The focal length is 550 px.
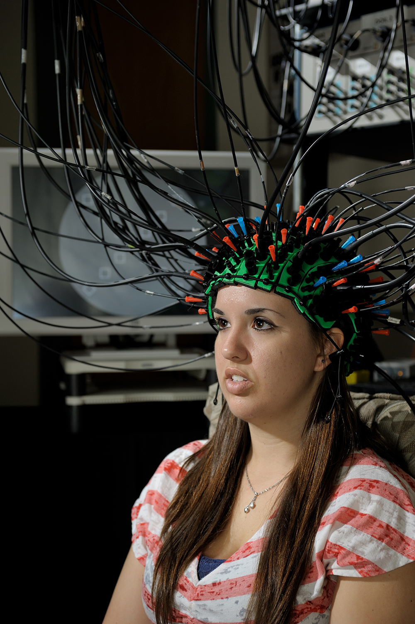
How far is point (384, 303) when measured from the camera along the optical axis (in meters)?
0.84

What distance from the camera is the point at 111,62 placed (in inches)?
82.4

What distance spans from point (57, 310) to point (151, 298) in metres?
0.30

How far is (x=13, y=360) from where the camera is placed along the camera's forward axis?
2172 millimetres

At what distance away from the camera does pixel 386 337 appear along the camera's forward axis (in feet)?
5.95

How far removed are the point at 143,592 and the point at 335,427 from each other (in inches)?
16.5

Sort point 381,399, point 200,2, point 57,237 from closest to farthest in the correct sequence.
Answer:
point 200,2, point 381,399, point 57,237

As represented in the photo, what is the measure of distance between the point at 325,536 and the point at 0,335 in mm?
1572

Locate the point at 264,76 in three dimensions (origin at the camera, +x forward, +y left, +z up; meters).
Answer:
(2.17, -0.23, 0.93)

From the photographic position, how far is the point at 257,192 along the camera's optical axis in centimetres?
183

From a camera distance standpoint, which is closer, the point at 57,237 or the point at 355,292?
the point at 355,292

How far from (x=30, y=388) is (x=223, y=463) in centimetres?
142

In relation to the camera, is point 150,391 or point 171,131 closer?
point 150,391

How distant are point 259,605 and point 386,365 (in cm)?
103

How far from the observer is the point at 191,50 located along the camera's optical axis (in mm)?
2143

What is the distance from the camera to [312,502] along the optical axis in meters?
0.79

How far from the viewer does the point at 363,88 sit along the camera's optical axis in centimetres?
138

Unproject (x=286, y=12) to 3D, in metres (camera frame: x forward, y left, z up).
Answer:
(1.49, -0.21, 0.81)

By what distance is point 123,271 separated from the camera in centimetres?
180

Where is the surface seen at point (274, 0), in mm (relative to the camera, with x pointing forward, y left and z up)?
(1097, -134, 620)

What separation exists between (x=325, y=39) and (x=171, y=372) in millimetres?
1239

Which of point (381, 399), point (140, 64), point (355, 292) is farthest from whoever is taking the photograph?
point (140, 64)
